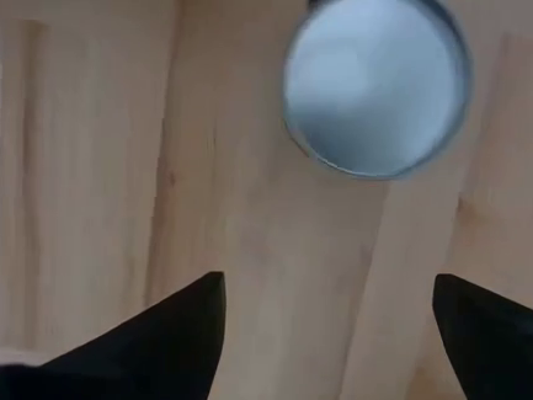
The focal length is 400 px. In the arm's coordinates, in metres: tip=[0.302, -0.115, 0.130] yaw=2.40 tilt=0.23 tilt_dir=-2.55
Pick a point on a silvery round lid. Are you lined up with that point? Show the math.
Silvery round lid: at (378, 63)
Going straight down, the gripper lands at: (305, 226)
Gap right in the picture ≈ 0.019 m
Gap up in the picture ≈ 0.072 m
Picture right, in the arm's axes = (cos(yaw), sin(yaw)) = (cos(2.40), sin(2.40)) = (-0.737, 0.675)
Picture up, in the arm's axes = (-sin(yaw), cos(yaw)) = (-0.675, -0.737)
Move = gap right × picture right + gap up × picture up = 0.019 × (-0.737, 0.675) + 0.072 × (-0.675, -0.737) = (-0.063, -0.040) m
Goal = tip + move = (0.302, -0.115) + (-0.063, -0.040) = (0.239, -0.155) m
Length of the move = √((-0.063)² + (-0.040)²) = 0.075 m
Lined up (within 0.02 m)? 0.075 ≥ 0.02, so no
